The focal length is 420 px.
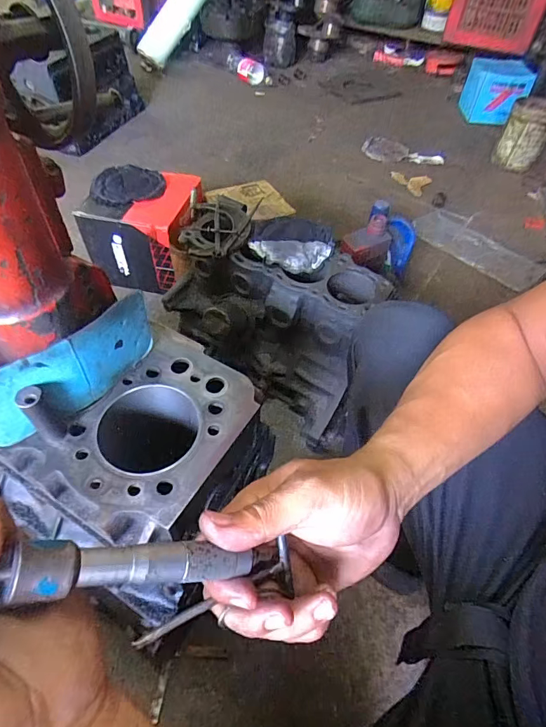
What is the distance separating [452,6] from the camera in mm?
1927

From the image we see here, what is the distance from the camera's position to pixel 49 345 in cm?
35.5

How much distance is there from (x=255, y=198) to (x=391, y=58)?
1.64 m

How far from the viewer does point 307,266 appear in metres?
0.78

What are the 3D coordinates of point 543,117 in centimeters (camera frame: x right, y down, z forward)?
(90.7, -82.4, 141.9)

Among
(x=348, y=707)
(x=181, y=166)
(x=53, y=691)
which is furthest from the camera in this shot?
(x=181, y=166)

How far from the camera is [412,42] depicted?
2098 millimetres

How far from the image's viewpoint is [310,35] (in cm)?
207.0

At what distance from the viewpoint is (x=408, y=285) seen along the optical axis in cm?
114.5

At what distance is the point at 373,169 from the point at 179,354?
1.35 metres

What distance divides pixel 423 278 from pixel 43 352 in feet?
3.41

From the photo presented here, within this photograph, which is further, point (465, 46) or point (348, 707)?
point (465, 46)

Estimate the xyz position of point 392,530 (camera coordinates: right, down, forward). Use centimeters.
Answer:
(7.3, 10.2, 25.9)

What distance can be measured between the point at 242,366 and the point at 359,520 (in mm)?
673

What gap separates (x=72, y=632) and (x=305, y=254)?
70.2 centimetres

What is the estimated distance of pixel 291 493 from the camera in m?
0.22

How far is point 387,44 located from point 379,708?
103.73 inches

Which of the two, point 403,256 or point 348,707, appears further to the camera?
point 403,256

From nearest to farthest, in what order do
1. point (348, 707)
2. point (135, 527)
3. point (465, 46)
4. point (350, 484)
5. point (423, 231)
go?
point (350, 484), point (135, 527), point (348, 707), point (423, 231), point (465, 46)

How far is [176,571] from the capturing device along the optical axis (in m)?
0.19

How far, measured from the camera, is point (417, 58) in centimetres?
206.8

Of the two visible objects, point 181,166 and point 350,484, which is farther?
point 181,166

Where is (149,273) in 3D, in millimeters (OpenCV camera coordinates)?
(-318, -232, 1077)
